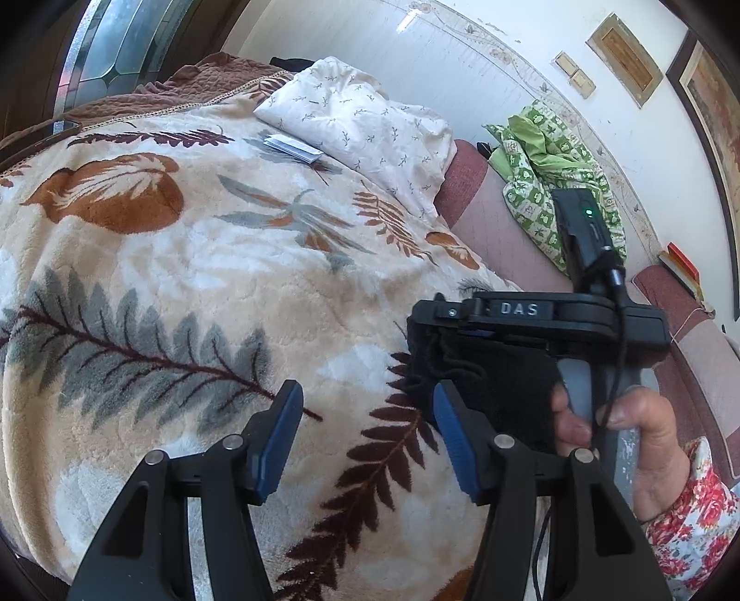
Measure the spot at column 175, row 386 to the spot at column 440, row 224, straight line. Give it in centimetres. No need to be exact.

Straight line: 59 centimetres.

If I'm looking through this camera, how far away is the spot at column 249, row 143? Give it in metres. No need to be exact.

Around 0.31 metres.

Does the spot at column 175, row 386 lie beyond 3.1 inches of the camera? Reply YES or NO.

YES

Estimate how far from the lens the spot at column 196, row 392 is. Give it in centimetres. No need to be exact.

Maybe 11 centimetres.

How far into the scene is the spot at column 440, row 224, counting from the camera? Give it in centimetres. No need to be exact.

Its depth is about 59 centimetres.

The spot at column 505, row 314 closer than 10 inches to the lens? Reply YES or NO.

YES

